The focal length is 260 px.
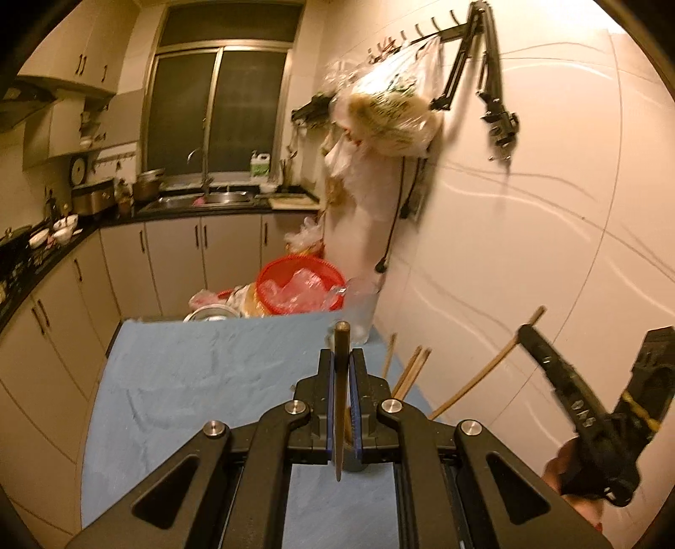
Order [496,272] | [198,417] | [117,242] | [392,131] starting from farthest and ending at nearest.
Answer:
[117,242]
[392,131]
[496,272]
[198,417]

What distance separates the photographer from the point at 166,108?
4.174 ft

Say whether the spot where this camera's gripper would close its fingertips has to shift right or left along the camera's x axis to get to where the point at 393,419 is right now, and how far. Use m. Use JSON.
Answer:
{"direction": "right", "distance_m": 0.017}

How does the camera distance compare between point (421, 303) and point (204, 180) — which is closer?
point (421, 303)

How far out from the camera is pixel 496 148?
388mm

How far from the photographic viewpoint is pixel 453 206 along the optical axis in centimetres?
53.6

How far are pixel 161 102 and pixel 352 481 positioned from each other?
7.791ft

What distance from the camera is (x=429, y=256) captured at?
2.086 feet

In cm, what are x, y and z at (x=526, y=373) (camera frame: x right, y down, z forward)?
(35.4, 15.5, 36.9)

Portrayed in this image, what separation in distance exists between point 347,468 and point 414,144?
2.198 ft

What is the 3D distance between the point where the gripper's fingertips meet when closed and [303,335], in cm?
51.1

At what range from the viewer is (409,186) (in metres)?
0.666

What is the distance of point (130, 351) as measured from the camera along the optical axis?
1.489ft

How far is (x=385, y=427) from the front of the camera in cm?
7.0

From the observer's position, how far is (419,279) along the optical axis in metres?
0.683

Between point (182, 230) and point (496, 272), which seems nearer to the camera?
point (496, 272)

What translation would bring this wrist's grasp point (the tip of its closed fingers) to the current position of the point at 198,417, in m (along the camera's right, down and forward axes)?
(-0.250, 0.195, 0.247)

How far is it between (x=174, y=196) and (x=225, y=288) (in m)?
0.828

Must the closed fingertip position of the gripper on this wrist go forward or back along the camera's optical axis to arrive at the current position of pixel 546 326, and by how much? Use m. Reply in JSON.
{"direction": "forward", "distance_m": 0.205}

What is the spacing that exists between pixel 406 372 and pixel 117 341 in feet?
2.149

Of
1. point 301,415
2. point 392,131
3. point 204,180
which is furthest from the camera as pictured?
point 204,180

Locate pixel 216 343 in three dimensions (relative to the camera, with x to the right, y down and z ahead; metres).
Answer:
(-0.282, 0.126, 0.549)

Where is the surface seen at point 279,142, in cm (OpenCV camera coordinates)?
(-42.8, -110.4, 168.3)

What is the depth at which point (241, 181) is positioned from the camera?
176.4 cm

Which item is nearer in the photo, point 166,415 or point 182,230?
point 166,415

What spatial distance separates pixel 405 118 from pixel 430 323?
1.689ft

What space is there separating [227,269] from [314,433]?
1600 millimetres
